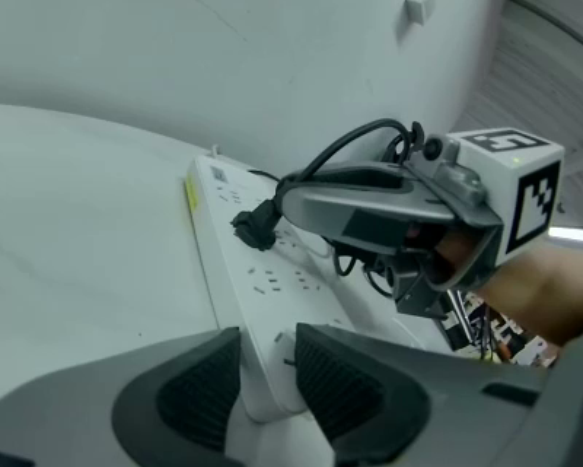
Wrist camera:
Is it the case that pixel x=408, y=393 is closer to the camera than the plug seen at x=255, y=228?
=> Yes
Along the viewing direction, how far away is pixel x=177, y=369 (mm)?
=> The camera is 66 mm from pixel x=177, y=369.
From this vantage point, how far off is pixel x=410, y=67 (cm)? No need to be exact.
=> 59 cm from the camera.
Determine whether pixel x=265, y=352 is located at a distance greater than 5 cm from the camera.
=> Yes
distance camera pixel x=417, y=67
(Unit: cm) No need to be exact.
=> About 62 cm.
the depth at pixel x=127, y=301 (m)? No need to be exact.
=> The depth is 0.10 m.
